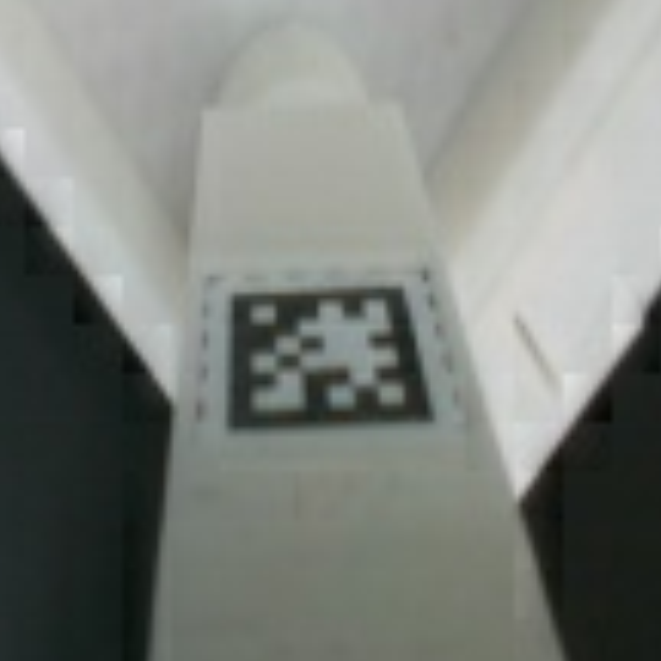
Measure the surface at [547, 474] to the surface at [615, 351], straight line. Roughly 4.0 centimetres.
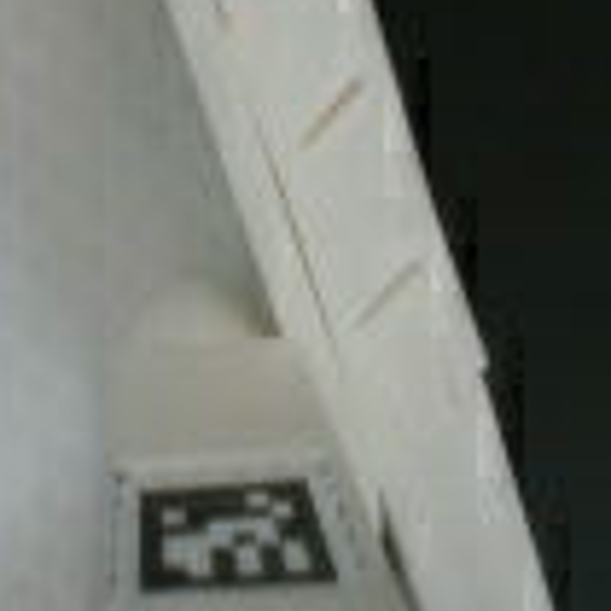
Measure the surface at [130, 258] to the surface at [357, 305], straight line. Roughly 4.6 centimetres.
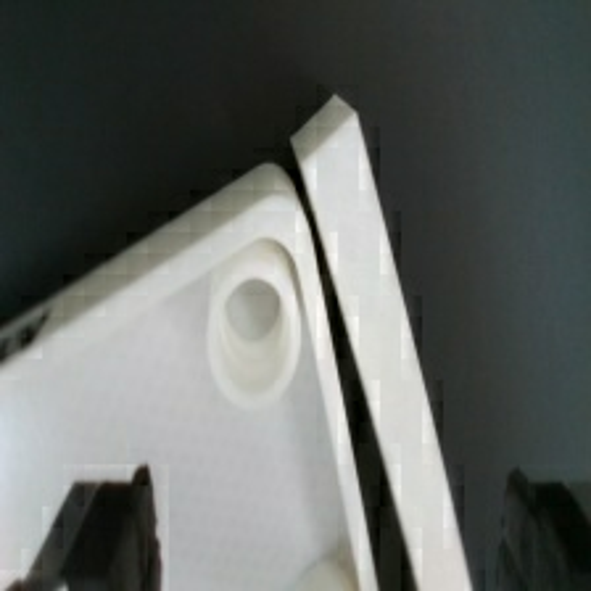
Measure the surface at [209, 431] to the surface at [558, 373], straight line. Roughly 16.9 centimetres.
